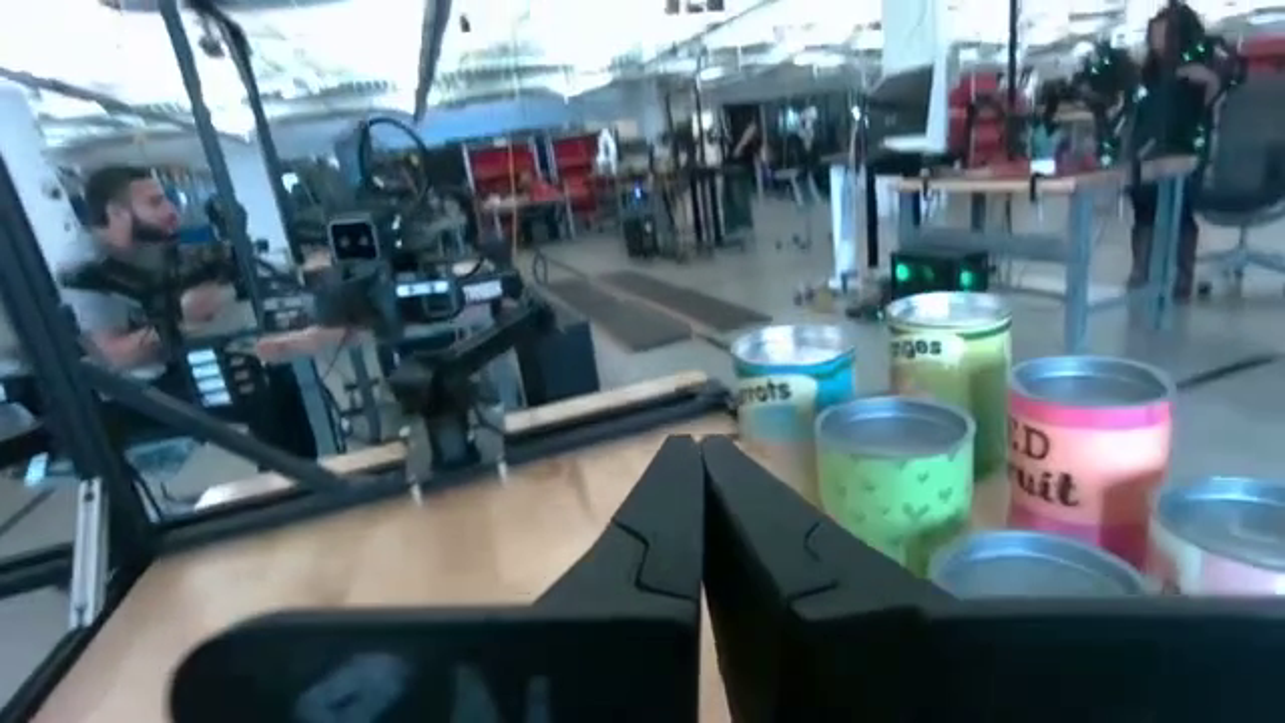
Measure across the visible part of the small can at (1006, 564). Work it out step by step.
Actual size ≈ 6.1 cm
Edge pixels: (932, 564), (1127, 564)
Size in pixels = 1127 - 932 = 195 px
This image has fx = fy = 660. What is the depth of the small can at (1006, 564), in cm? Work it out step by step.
Distance from the camera = focal length × actual size / size in pixels = 660 × 6.1 / 195 = 20.6 cm
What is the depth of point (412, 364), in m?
0.80
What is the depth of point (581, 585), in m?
0.06
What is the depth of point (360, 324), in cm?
61.0
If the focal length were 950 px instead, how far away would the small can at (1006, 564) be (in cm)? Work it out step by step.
Distance from the camera = focal length × actual size / size in pixels = 950 × 6.1 / 195 = 29.7 cm
